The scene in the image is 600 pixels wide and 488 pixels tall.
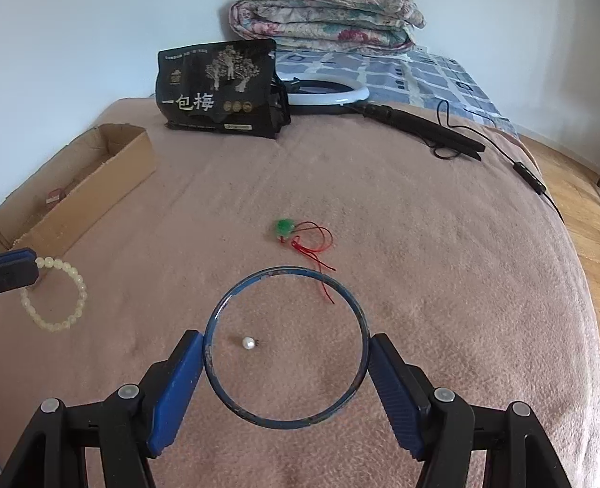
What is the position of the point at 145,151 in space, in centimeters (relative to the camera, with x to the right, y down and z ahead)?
(-20.5, -12.7, 33.7)

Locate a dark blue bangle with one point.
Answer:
[287,273]

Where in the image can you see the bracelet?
(60, 296)

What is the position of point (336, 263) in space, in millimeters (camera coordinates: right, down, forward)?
(32, 17, 254)

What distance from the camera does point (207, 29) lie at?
0.865 m

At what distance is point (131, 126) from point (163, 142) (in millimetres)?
89

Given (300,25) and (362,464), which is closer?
(362,464)

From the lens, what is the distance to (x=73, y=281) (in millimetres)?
244

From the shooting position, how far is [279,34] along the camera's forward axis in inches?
36.47

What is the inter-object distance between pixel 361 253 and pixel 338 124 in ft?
0.912

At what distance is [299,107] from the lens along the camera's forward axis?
0.456m

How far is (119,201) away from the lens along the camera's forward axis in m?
0.330

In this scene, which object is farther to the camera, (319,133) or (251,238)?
(319,133)

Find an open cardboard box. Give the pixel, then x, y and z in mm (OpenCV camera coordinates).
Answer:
(93,195), at (-248, -62, 282)

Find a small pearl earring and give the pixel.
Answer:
(249, 343)

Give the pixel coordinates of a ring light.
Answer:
(328,94)

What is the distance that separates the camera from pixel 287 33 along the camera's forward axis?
0.921 m

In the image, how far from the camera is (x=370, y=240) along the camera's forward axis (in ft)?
0.890

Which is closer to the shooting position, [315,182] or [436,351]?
[436,351]

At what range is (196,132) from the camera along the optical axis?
45.0cm

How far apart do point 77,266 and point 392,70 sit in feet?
3.141

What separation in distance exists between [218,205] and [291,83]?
0.420m
